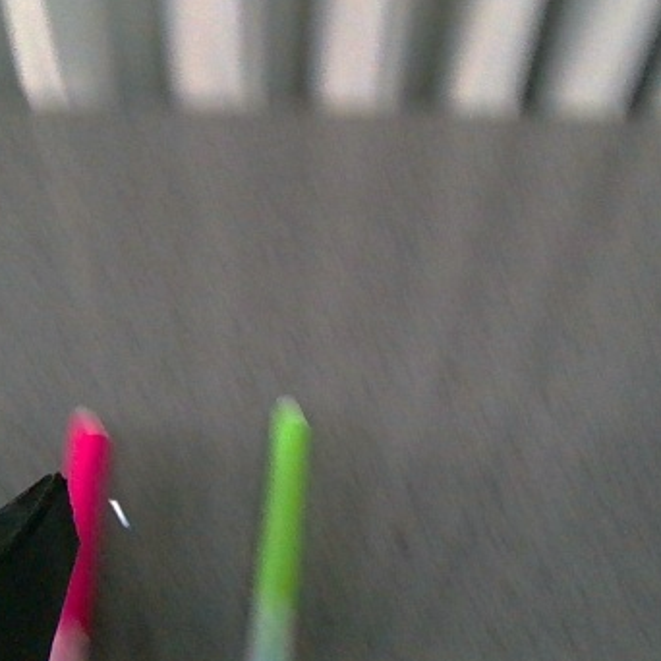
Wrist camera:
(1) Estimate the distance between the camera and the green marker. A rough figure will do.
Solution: 34 cm.
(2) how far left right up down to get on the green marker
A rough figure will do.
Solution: 2 cm left / 18 cm down.
